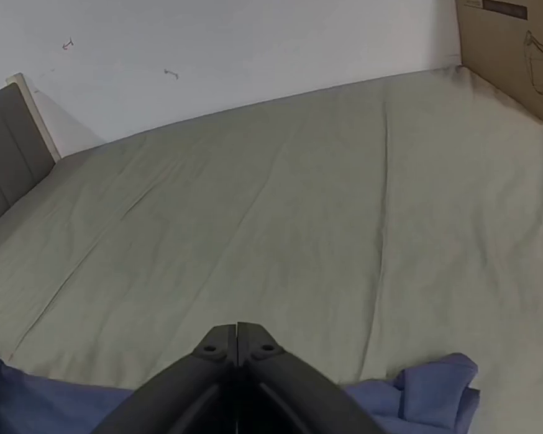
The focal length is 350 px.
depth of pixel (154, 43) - 38.8 in
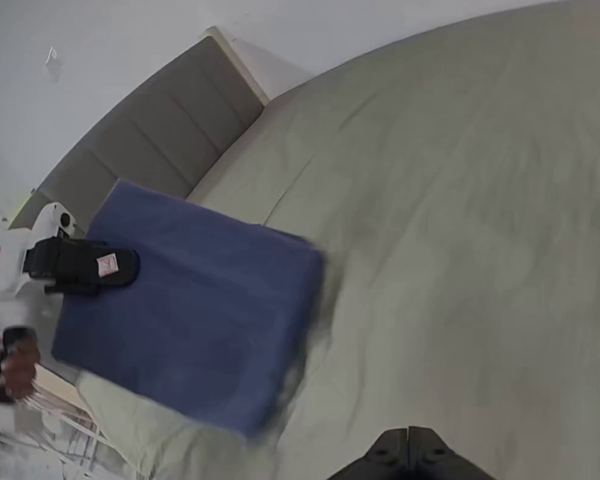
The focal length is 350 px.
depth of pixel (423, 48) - 29.4 in
